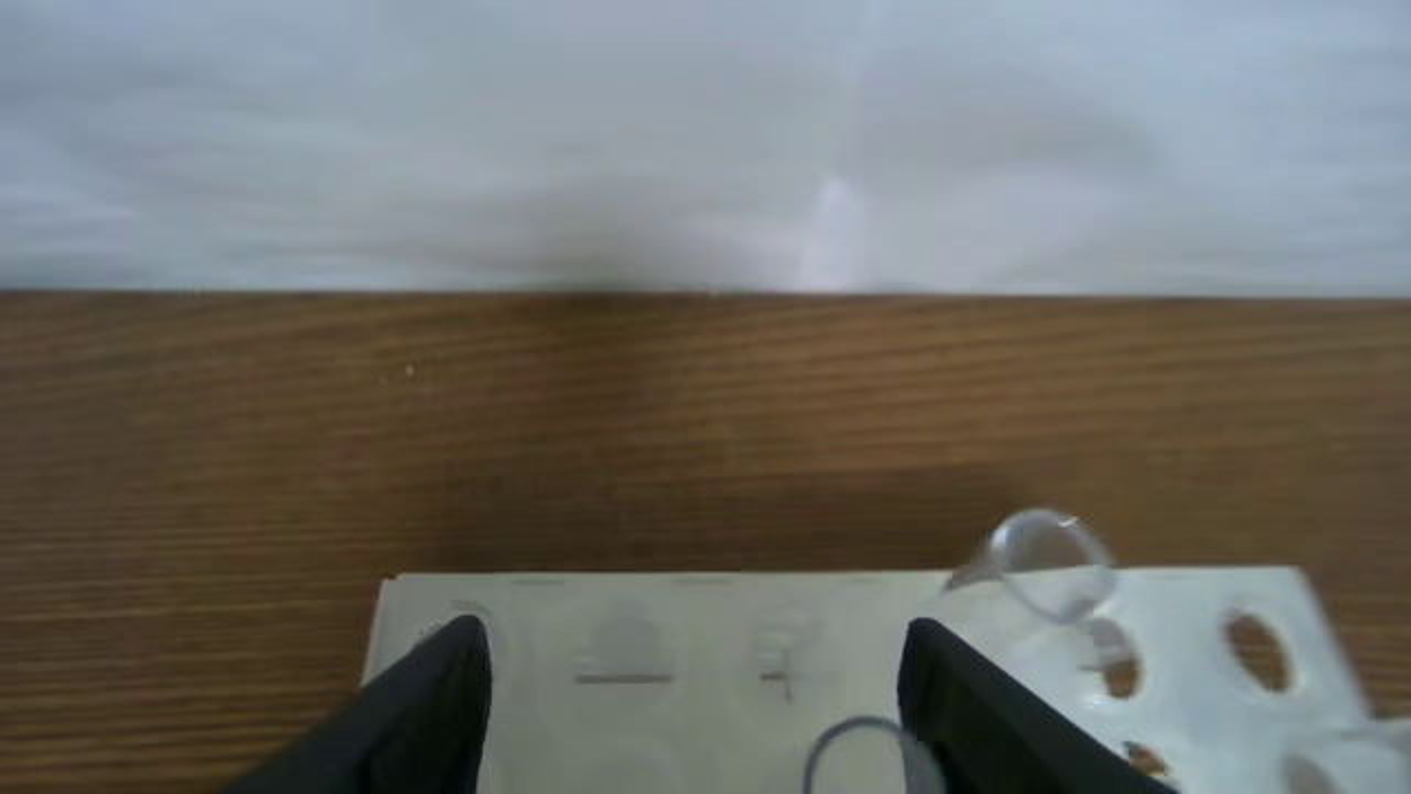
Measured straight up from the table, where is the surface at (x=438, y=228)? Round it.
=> 3 cm
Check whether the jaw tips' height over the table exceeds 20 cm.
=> no
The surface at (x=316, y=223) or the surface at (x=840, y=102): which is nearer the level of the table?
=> the surface at (x=316, y=223)
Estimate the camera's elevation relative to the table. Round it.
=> 22 cm
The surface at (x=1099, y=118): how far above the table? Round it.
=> 9 cm
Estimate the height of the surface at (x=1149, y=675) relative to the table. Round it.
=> 9 cm
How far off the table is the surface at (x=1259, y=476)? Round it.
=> 0 cm
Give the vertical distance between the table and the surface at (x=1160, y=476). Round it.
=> 0 cm
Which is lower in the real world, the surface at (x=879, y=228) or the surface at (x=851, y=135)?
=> the surface at (x=879, y=228)
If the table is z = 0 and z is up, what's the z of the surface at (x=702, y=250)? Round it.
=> 2 cm
